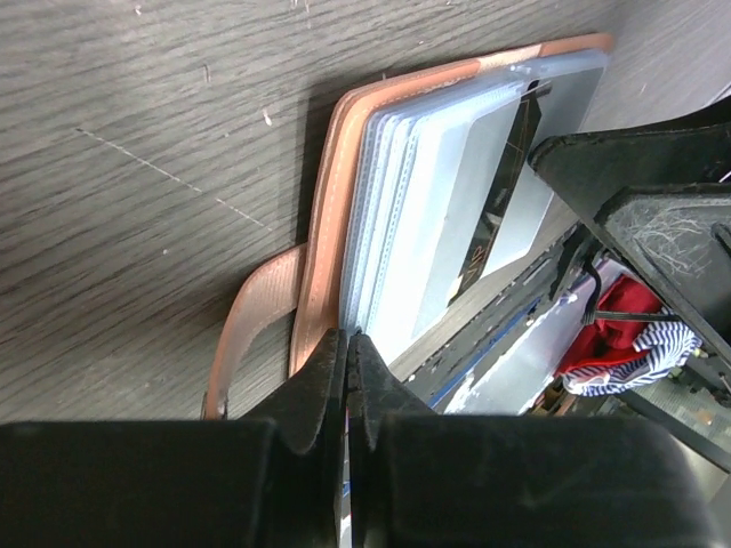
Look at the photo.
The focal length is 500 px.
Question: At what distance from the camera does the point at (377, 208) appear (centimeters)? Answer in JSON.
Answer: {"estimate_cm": 12.2}

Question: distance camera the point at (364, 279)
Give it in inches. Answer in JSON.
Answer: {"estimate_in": 5.3}

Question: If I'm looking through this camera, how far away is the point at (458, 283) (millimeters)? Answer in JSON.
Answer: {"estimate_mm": 191}

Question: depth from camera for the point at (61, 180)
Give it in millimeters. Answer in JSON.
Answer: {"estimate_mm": 73}

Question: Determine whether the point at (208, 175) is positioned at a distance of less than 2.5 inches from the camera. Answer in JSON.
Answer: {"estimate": false}

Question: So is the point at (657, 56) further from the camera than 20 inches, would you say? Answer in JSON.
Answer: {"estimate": false}

